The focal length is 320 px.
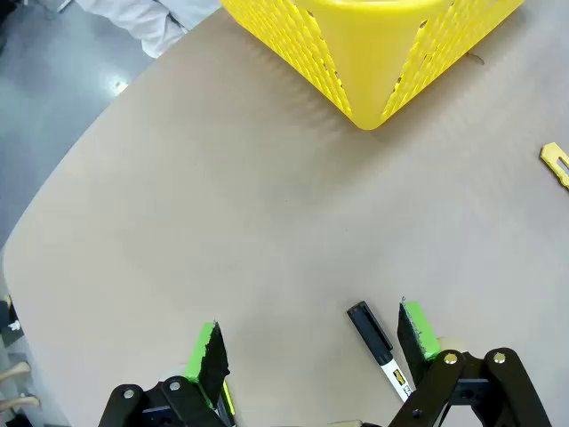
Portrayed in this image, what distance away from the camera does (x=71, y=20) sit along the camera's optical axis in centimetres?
168.6

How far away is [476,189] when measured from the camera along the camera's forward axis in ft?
0.754

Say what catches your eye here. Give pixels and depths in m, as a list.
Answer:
- black cap (377, 342): 0.223 m
- tan table (179, 223): 0.274 m

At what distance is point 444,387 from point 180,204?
0.254 meters

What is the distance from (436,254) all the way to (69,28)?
2.778 metres

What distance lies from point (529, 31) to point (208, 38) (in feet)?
1.158

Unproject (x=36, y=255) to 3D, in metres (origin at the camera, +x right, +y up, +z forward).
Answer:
(-0.315, -0.032, 0.311)

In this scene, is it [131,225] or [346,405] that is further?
[131,225]

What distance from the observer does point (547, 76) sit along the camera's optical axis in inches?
8.76

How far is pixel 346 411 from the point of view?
0.755 feet

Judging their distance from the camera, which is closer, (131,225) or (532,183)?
(532,183)

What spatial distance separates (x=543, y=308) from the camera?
0.207 meters

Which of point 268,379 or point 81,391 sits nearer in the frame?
point 268,379

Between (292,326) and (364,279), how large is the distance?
6.7 cm

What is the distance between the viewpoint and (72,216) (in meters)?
0.303

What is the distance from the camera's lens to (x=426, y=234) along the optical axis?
0.770 ft

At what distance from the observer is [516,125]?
0.227m

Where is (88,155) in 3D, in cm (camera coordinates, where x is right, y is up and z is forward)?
(-22.8, 8.5, 30.6)
